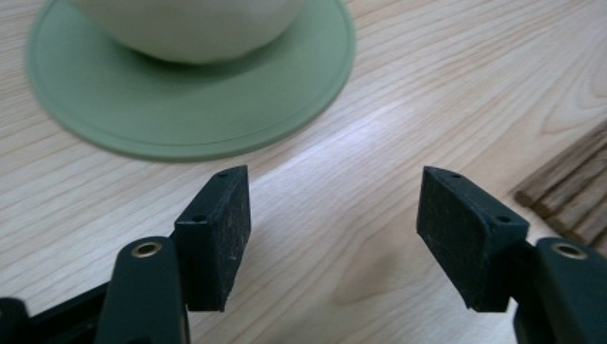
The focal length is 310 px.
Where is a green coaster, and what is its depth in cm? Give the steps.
Position in the image: (155, 109)
Opposite edges: (30, 80), (345, 80)
Apparent size = 345 − 30 = 315 px
Physical size ≈ 14.1 cm
Depth = focal length × physical size / apparent size = 310 × 14.1 / 315 = 13.9 cm
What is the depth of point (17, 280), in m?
0.101
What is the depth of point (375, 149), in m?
0.136
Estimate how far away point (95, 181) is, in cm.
11.9
